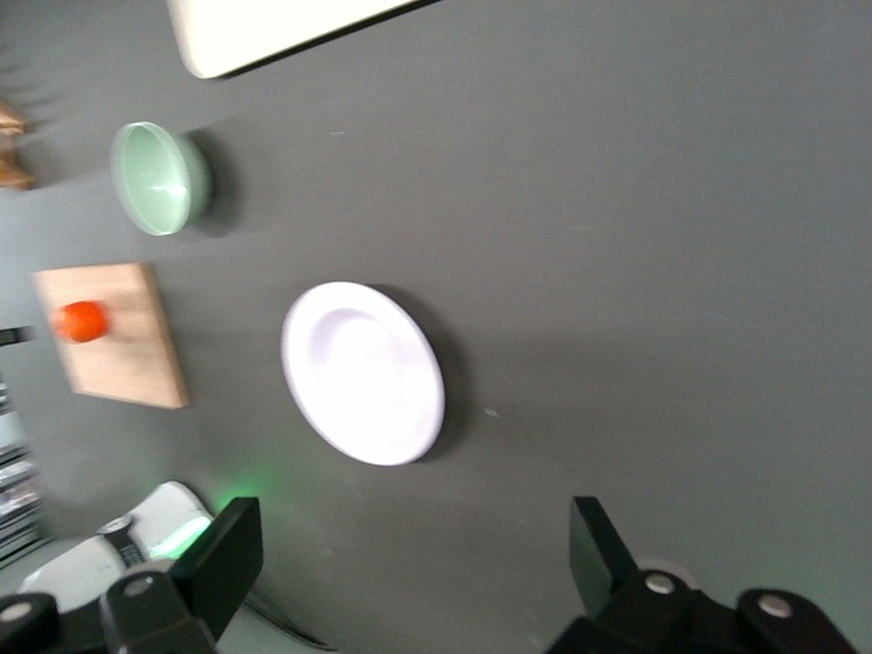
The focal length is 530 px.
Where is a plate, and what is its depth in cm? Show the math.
Location: (363, 372)
Edges: (319, 286), (407, 463)
Apparent size = √((407 - 319)² + (463 - 286)²) = 198 px
True size ≈ 22.1 cm
Distance = focal length · true size / apparent size = 530 · 22.1 / 198 = 59.2 cm
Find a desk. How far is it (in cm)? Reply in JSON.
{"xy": [654, 245], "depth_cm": 42.3}
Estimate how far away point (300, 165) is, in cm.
58.9
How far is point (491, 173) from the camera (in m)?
0.48
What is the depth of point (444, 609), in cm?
69.1
